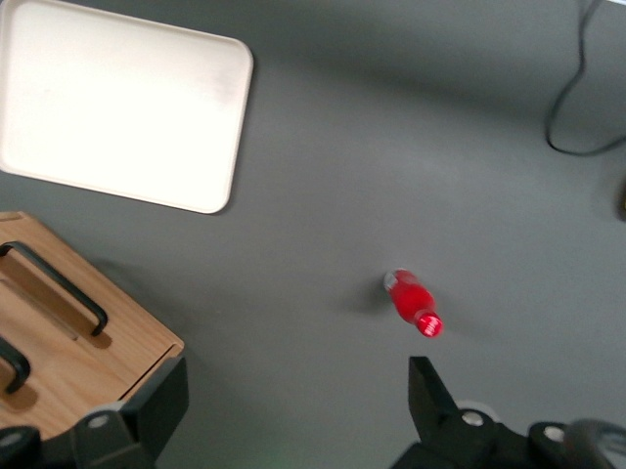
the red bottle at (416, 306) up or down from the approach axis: down
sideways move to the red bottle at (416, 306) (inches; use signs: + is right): 5.2
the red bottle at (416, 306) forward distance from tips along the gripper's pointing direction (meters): 0.311
